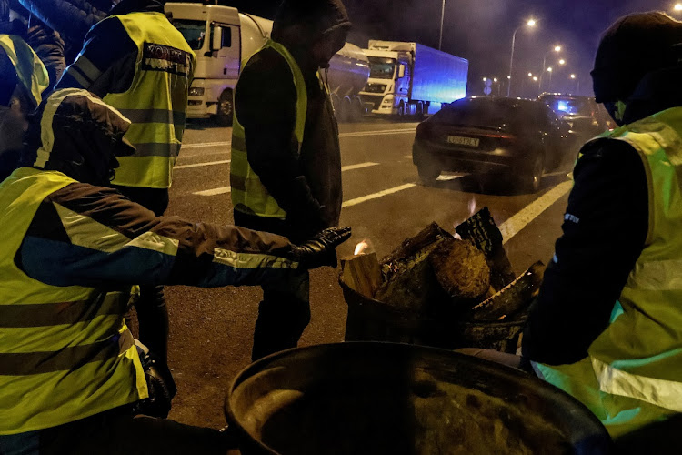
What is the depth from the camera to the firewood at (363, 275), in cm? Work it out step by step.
Edge pixels: (370, 252), (370, 298)
Physical size across the line of sight ≈ 21.2 cm
Size in pixels = 298 - 252 = 46 px
Focal length ≈ 660 px
Distance from the camera = focal length · physical size / size in pixels = 660 · 21.2 / 46 = 304.2 cm
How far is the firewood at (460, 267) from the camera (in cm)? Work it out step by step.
Edge pixels: (460, 239), (460, 305)
Physical size across the line of sight ≈ 30.0 cm
Size in pixels = 305 - 239 = 66 px
Distance from the camera = focal length · physical size / size in pixels = 660 · 30.0 / 66 = 300.0 cm
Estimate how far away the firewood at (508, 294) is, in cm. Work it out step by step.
Edge pixels: (471, 319), (545, 266)
Physical size across the line of sight ≈ 39.8 cm
Size in pixels = √((545 - 471)² + (319 - 266)²) = 91 px
Distance from the camera = focal length · physical size / size in pixels = 660 · 39.8 / 91 = 288.7 cm
